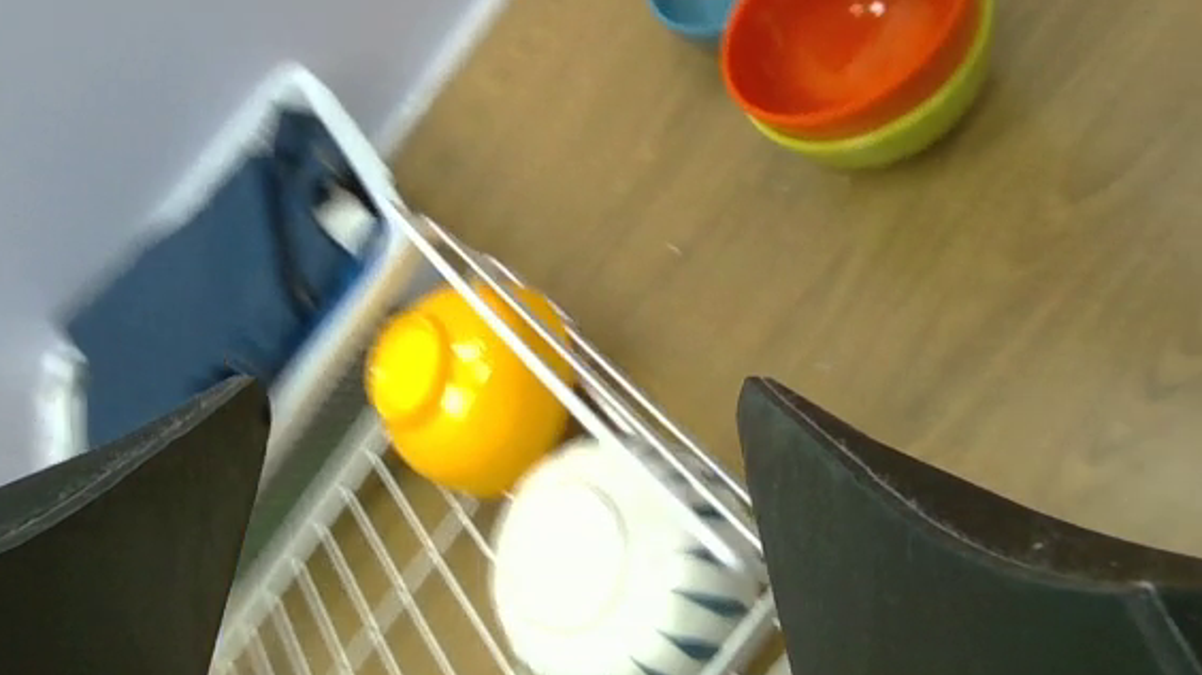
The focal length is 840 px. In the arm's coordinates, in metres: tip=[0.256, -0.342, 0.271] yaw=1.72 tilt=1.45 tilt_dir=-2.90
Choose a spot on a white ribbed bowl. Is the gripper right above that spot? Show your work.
White ribbed bowl: pixel (616, 573)
Where the gripper would land: (911, 610)
Offset right in the image ≈ -0.074 m
Offset up in the image ≈ 0.008 m
Image right, in the arm's axes = (cos(yaw), sin(yaw)) = (cos(1.72), sin(1.72)) = (-0.149, 0.989)
Image up, in the arm's axes = (-sin(yaw), cos(yaw)) = (-0.989, -0.149)
Move = offset right × image right + offset up × image up = -0.074 × (-0.149, 0.989) + 0.008 × (-0.989, -0.149) = (0.003, -0.074) m
New position = tip + move = (0.256, -0.342) + (0.003, -0.074) = (0.259, -0.416) m
Distance to move = √(0.003² + (-0.074)²) = 0.074 m
Lined up (within 0.02 m)? 0.074 ≥ 0.02, so no
